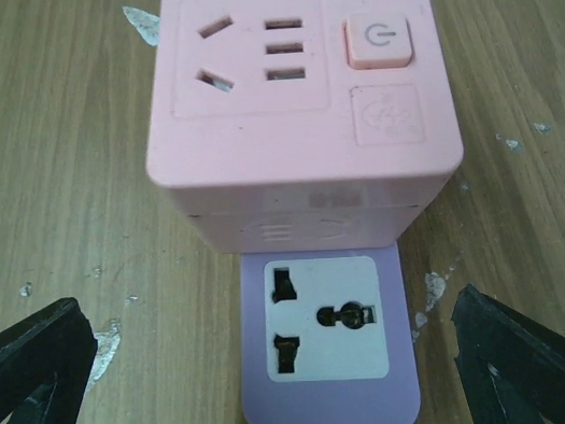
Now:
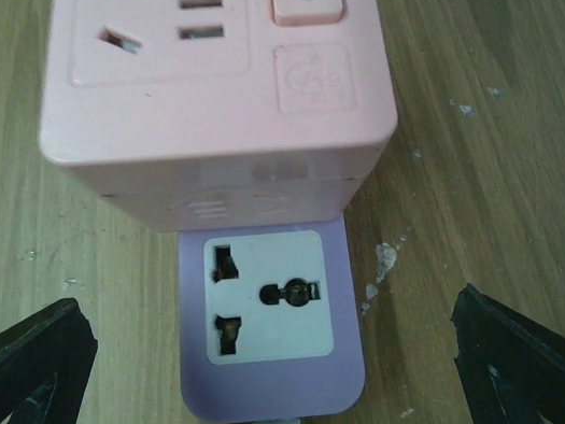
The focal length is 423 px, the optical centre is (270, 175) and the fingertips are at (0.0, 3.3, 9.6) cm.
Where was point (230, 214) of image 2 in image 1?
[294, 238]
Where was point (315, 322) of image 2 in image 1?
[371, 345]
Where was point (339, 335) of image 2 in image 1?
[394, 358]
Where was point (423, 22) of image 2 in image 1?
[468, 60]
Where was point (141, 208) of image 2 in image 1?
[216, 229]
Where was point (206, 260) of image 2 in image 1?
[266, 282]
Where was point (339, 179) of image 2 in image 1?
[404, 206]
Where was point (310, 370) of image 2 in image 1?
[366, 392]
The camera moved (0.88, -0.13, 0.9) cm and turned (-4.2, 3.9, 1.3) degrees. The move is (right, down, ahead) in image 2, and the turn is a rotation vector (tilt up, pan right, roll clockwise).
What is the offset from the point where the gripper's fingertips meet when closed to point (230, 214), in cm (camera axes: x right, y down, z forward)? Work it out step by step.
Match in image 1: (294, 238)
Lens distortion: small
Without the rotation = (294, 238) rotated by (4.2, -3.9, -1.3) degrees = (266, 206)
Parallax in x = 266 - 230 = 36 px
Pixels from centre = 266 - 270 = -4 px
Depth = (focal length · move right - pixels from centre · move ahead) / parallax = (423 · 0.88 - (-4) · 0.9) / 36 = (372.24 - (-3.6)) / 36 = 375.84 / 36 = 10.4 cm
Right of the camera = (x - centre x) · depth / focal length = (230 - 270) · 10.4 / 423 = -1.0 cm
Down from the camera = (y - centre y) · depth / focal length = (214 - 175) · 10.4 / 423 = 1.0 cm
From the fingertips = (right, down, depth) - fingertips = (-1.0, 1.0, 10.4) - (0.0, 3.3, 9.6) = (-1.0, -2.3, 0.8) cm
Between the fingers? no
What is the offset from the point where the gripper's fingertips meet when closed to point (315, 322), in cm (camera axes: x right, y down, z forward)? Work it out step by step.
Match in image 1: (371, 345)
Lens distortion: small
Without the rotation = (371, 345) rotated by (4.2, -3.9, -1.3) degrees = (342, 306)
Parallax in x = 342 - 315 = 27 px
Pixels from centre = 342 - 270 = 72 px
Depth = (focal length · move right - pixels from centre · move ahead) / parallax = (423 · 0.88 - 72 · 0.9) / 27 = (372.24 - 64.8) / 27 = 307.44 / 27 = 11.4 cm
Right of the camera = (x - centre x) · depth / focal length = (315 - 270) · 11.4 / 423 = 1.2 cm
Down from the camera = (y - centre y) · depth / focal length = (322 - 175) · 11.4 / 423 = 4.0 cm
From the fingertips = (right, down, depth) - fingertips = (1.2, 4.0, 11.4) - (0.0, 3.3, 9.6) = (1.2, 0.7, 1.8) cm
Between the fingers? maybe
